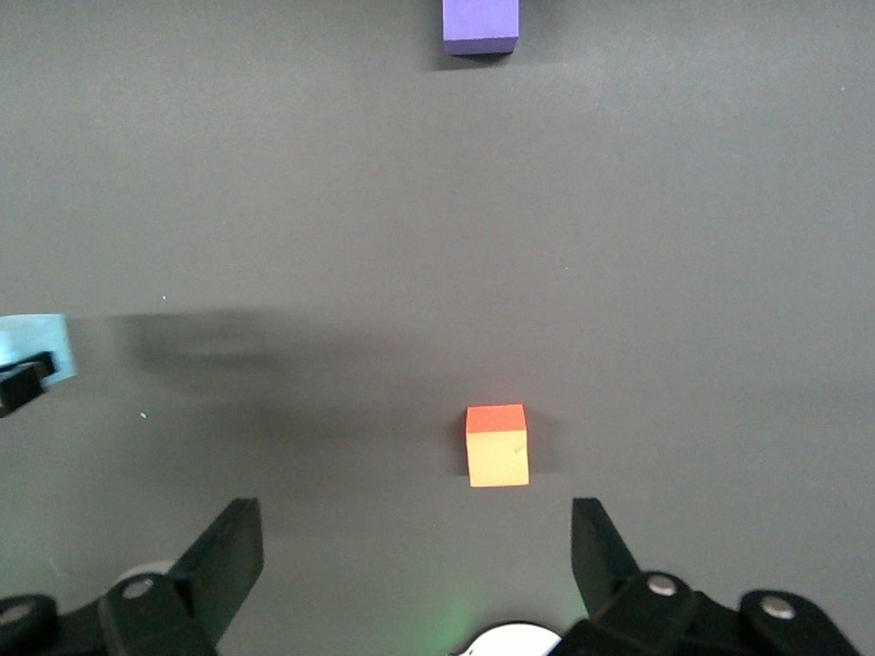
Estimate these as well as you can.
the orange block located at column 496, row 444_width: 6.2 centimeters
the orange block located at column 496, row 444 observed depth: 53.6 centimeters
